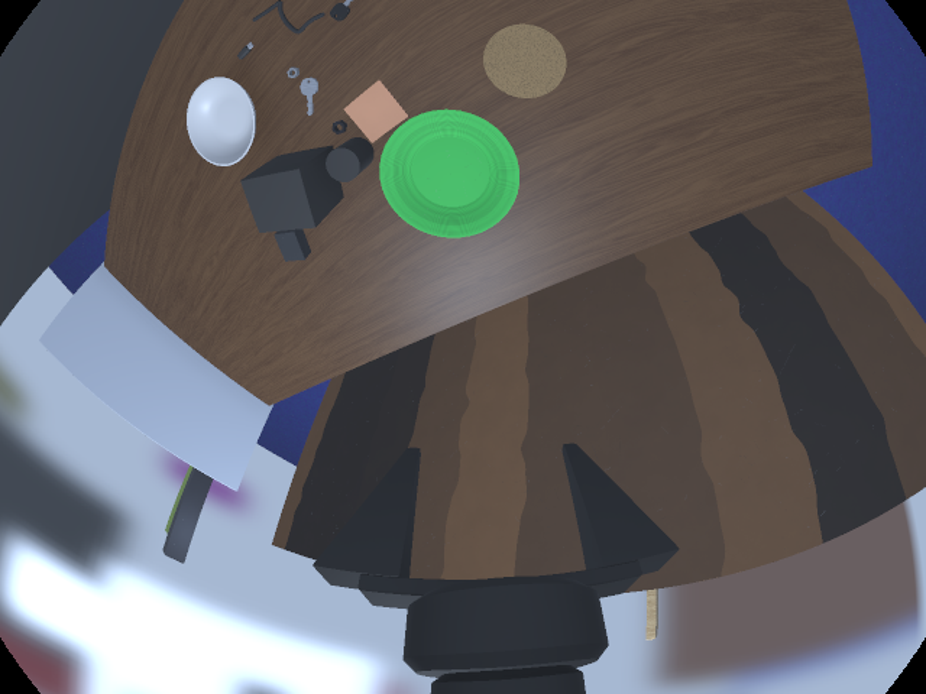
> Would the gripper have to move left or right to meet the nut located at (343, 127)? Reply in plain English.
With respect to the fingers, the nut located at (343, 127) is located on the left.
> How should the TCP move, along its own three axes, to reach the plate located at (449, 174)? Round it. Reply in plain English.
Using the gripper's own axes, the move from the fingertips to the plate located at (449, 174) is 3 centimeters to the left, 10 centimeters up and 32 centimeters forward.
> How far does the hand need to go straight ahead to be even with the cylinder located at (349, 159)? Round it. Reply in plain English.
Looking down the gripper's axis, the fingertips are behind the cylinder located at (349, 159) by 28 centimeters.
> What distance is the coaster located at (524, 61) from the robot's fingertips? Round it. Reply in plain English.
From the end effector fingertips to the coaster located at (524, 61) it is 36 centimeters.
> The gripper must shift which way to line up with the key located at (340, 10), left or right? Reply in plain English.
Relative to the end effector, the key located at (340, 10) falls on the left.
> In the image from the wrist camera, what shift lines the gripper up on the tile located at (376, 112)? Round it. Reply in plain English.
In the wrist camera view, aligning the jaws with the tile located at (376, 112) takes a move of 11 centimeters to the left and 19 centimeters up.
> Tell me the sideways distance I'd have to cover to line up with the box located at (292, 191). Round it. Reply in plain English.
The side offset from the fingertips to the box located at (292, 191) works out to 20 centimeters to the left.
